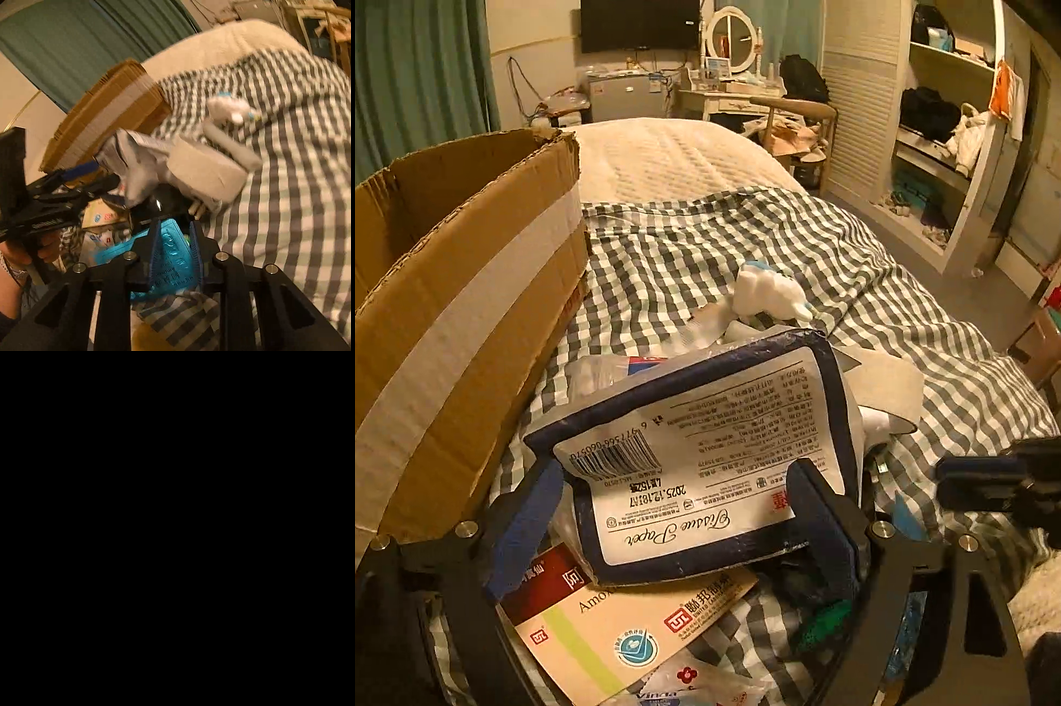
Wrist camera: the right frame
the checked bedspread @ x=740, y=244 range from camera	33.5 centimeters
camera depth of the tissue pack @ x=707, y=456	12.3 centimeters
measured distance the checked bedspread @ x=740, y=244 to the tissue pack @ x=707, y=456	26.3 centimeters
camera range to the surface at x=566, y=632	9.2 centimeters
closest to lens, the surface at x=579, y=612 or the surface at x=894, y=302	the surface at x=579, y=612
